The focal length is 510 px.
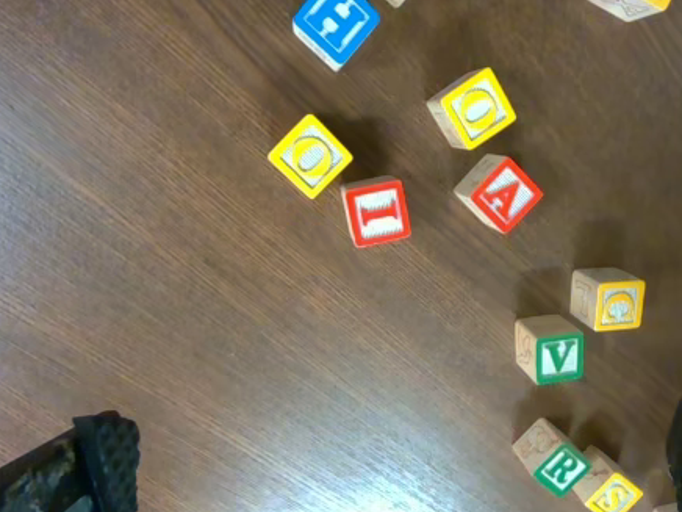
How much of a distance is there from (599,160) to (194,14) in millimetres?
239

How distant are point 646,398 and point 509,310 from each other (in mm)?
128

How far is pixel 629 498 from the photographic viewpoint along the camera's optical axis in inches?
12.40

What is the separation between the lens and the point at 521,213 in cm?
26.5

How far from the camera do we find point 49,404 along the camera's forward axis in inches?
12.00

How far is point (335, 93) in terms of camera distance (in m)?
0.274

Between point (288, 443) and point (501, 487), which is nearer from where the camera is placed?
point (288, 443)

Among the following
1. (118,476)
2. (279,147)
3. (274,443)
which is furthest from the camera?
(274,443)

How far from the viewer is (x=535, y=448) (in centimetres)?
31.7

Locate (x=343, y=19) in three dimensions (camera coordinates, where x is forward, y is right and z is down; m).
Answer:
(0.238, 0.002, -0.110)

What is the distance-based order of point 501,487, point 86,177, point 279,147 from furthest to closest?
point 501,487, point 86,177, point 279,147

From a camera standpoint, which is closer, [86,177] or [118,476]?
[118,476]

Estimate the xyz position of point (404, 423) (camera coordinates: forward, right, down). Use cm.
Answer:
(32.5, 4.1, 10.8)

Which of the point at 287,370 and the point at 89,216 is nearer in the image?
the point at 89,216

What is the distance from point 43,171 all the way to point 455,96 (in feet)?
0.702

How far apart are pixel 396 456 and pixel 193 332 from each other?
15.2 centimetres

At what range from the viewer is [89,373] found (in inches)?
11.89

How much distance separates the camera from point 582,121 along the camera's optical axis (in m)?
0.287

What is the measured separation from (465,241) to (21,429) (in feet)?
0.918

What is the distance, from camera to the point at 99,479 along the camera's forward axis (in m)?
0.083

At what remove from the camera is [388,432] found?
326 millimetres

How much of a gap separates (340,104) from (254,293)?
11.6 centimetres

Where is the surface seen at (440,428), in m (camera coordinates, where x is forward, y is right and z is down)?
(0.328, 0.065, 0.113)
